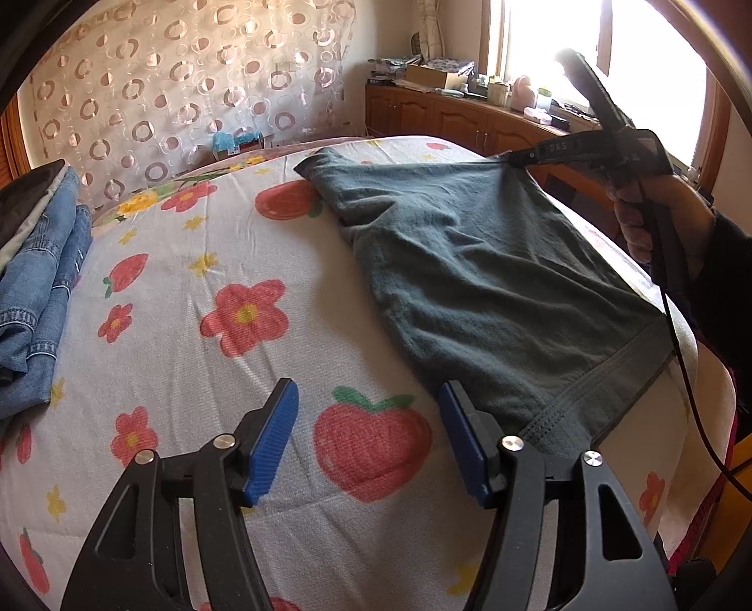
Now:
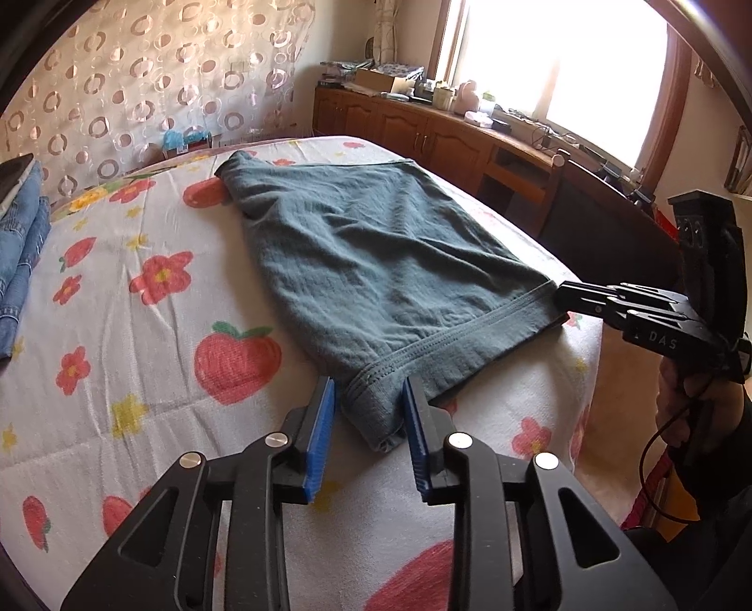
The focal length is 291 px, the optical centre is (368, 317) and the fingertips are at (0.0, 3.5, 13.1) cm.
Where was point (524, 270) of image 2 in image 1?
[639, 301]
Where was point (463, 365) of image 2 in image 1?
[608, 408]
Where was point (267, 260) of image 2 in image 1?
[391, 286]
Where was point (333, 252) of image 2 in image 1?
[466, 279]
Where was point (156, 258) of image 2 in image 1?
[233, 287]
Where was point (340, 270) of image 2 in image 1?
[475, 300]
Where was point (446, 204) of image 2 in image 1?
[557, 218]
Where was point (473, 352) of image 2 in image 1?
[615, 393]
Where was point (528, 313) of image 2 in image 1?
[650, 350]
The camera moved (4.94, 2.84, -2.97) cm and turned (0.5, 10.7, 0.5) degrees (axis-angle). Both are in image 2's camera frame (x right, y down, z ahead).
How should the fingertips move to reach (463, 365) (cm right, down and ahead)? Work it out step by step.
In image 1: (608, 408)
Lens distortion: too large to triangulate
Depth by eye ≈ 14.2 cm
Right of the camera ≈ 4.9 cm
Down from the camera ≈ 2.5 cm
From the fingertips = (right, down, depth) - fingertips = (4.9, 2.5, 14.2) - (0.0, 3.5, 13.1) = (4.9, -1.0, 1.1) cm
Is that point where the fingertips would close? maybe
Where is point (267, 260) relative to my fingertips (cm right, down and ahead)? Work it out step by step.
In image 1: (391, 286)
Lens distortion: too large to triangulate
Depth by eye ≈ 17.6 cm
Right of the camera ≈ -6.4 cm
Down from the camera ≈ -3.6 cm
From the fingertips = (right, down, depth) - fingertips = (-6.4, -3.6, 17.6) - (0.0, 3.5, 13.1) = (-6.4, -7.1, 4.5) cm
Is that point where the fingertips would close? no
